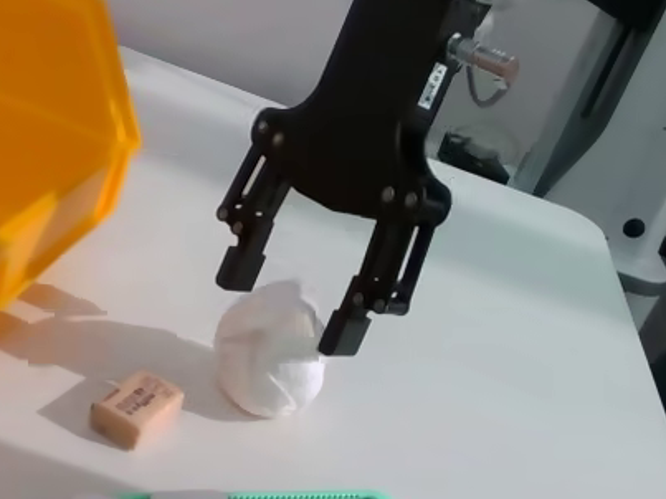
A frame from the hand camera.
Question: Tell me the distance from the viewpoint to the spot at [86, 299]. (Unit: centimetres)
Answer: 45.7

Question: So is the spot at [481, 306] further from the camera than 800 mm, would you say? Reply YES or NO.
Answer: NO

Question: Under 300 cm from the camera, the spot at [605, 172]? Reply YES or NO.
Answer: YES

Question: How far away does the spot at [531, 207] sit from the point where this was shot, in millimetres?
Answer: 748

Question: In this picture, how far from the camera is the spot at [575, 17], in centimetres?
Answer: 243.1

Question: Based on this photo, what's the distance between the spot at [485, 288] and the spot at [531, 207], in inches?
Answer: 6.4

